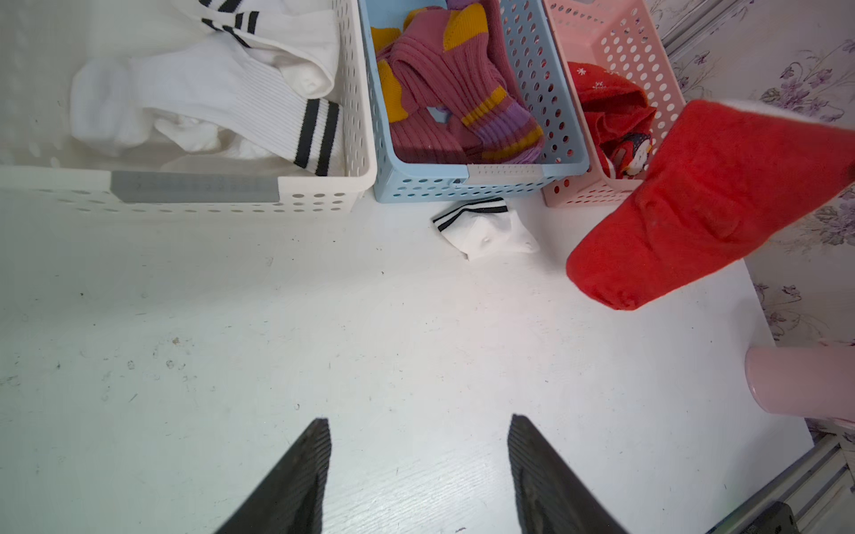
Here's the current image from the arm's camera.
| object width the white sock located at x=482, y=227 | 5.5 centimeters |
